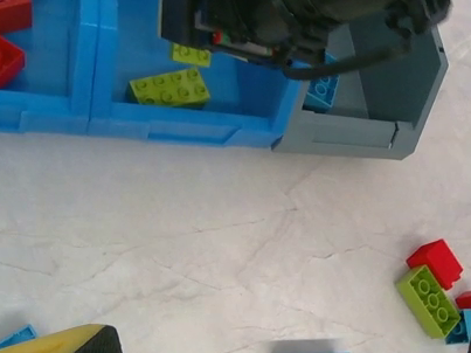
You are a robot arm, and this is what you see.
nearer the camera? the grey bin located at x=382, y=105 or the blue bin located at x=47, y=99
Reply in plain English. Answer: It's the blue bin.
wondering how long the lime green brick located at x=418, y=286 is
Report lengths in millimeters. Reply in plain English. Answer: Roughly 70 millimeters at its longest.
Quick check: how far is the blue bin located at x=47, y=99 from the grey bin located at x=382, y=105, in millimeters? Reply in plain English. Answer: Somewhere around 324 millimeters.
